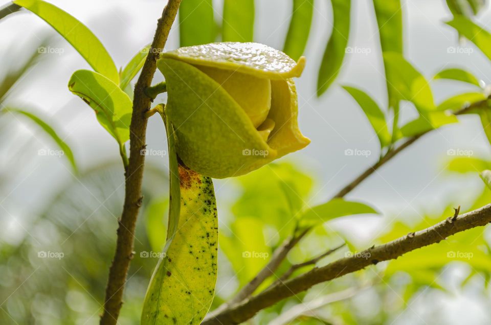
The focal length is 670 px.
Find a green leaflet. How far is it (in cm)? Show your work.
Pixel: (105, 102)
Edge pixels: (78, 70), (128, 138)
Size in pixels = √((128 − 78)² + (138 − 70)²) = 84 px
Actual size ≈ 2.0 cm
Depth = focal length × actual size ÷ size in pixels = 670 × 2.0 ÷ 84 = 16.0 cm
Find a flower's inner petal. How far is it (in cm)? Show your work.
Pixel: (244, 91)
Edge pixels: (197, 65), (269, 110)
Size in pixels = √((269 − 197)² + (110 − 65)²) = 85 px
Actual size ≈ 1.7 cm
Depth = focal length × actual size ÷ size in pixels = 670 × 1.7 ÷ 85 = 13.4 cm
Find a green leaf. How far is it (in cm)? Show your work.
Pixel: (333, 211)
Edge pixels: (298, 217), (372, 207)
Size in pixels = √((372 − 298)² + (217 − 207)²) = 75 px
Actual size ≈ 2.3 cm
Depth = focal length × actual size ÷ size in pixels = 670 × 2.3 ÷ 75 = 20.5 cm
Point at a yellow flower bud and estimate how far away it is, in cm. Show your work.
Pixel: (231, 106)
Edge pixels: (159, 59), (301, 148)
Size in pixels = √((301 − 159)² + (148 − 59)²) = 168 px
Actual size ≈ 3.3 cm
Depth = focal length × actual size ÷ size in pixels = 670 × 3.3 ÷ 168 = 13.2 cm
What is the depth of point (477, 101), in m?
0.22
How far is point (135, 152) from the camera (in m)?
0.15
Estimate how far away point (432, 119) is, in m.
0.23
